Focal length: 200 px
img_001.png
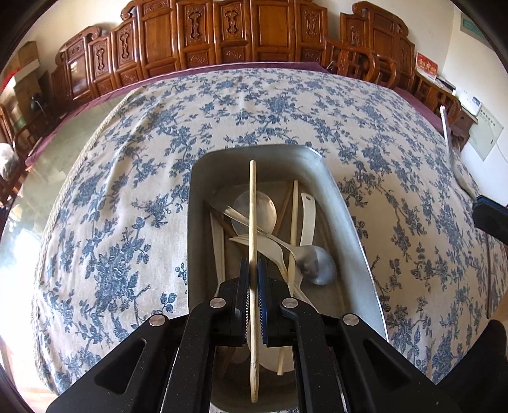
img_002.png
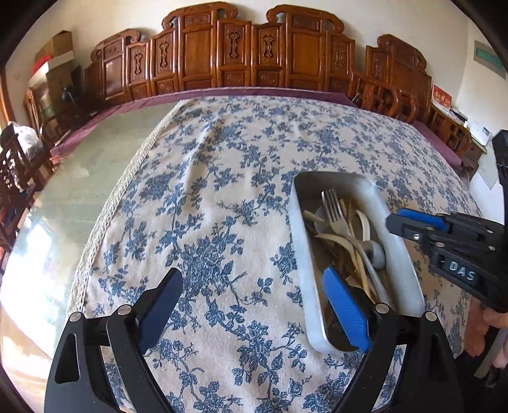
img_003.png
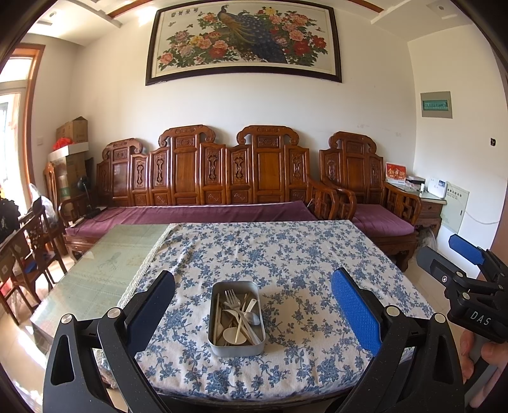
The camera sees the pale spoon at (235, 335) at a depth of 38 cm.
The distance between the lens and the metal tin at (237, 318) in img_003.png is 43 cm.
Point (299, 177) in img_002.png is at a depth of 23 cm.
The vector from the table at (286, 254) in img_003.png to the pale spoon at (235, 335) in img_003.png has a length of 40 cm.
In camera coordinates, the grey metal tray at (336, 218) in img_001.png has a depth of 16 cm.
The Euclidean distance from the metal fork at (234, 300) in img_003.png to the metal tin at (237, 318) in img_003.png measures 6 cm.
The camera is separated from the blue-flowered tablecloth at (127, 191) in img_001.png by 22 cm.
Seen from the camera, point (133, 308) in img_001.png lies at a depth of 14 cm.
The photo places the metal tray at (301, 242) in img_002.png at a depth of 19 cm.
